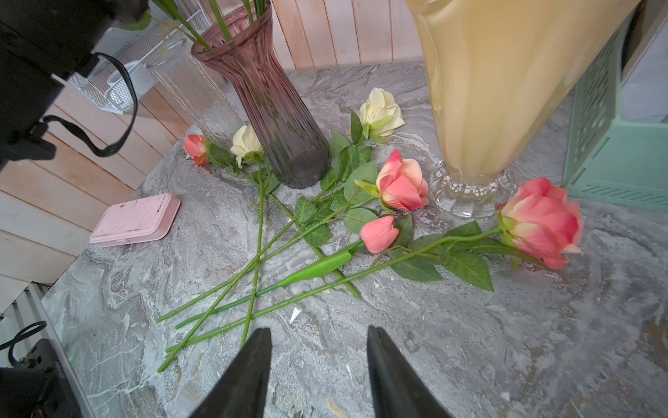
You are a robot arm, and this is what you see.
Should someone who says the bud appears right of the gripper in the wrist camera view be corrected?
No

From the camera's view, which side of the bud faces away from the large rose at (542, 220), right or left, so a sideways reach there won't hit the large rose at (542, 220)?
Left

